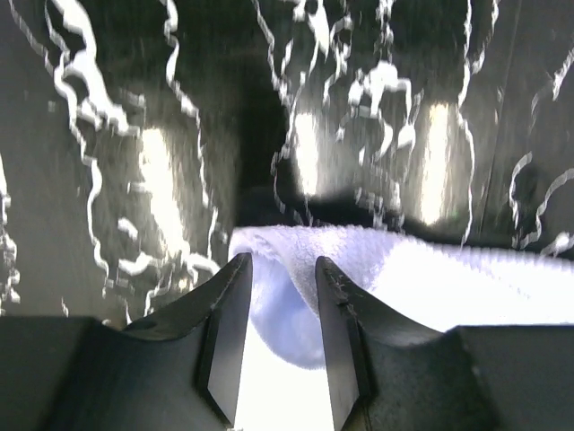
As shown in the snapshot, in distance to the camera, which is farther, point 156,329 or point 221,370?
point 221,370

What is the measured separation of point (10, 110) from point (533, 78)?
243 mm

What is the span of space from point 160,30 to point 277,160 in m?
0.074

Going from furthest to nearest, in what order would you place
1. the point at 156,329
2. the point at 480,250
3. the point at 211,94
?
the point at 480,250 → the point at 211,94 → the point at 156,329

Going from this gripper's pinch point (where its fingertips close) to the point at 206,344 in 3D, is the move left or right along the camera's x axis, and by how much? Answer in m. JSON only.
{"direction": "left", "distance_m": 0.018}

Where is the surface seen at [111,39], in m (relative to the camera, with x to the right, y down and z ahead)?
(-0.074, -0.075, 0.144)

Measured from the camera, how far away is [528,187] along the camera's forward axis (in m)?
0.192

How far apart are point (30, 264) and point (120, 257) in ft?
0.147

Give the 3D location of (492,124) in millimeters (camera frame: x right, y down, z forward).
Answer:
(104, -48, 176)

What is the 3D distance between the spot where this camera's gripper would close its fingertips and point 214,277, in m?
0.044

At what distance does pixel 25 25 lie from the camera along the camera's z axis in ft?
0.457

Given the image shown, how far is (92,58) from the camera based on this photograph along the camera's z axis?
0.146 m

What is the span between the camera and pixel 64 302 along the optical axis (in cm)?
18.7

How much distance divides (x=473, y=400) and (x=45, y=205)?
0.624 feet

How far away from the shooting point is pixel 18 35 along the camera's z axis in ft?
0.460

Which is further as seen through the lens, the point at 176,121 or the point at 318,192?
the point at 318,192

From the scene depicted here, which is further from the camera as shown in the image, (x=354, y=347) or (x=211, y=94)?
(x=211, y=94)

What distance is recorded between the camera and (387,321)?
7.9cm

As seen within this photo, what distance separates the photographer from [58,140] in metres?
0.157

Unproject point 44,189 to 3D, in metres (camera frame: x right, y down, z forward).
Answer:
(-0.116, -0.014, 0.164)

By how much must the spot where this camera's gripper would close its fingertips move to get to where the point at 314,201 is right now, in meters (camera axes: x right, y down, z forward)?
(0.015, -0.028, 0.032)

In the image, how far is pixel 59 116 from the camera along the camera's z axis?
0.502 feet

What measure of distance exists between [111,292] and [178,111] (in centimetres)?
10.4

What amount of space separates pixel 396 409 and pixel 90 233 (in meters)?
0.167

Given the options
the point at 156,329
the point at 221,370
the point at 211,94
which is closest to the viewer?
the point at 156,329

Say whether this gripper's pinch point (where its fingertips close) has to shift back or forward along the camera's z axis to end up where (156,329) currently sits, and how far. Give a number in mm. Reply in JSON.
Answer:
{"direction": "back", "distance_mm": 81}

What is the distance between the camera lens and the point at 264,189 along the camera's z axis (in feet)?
0.578
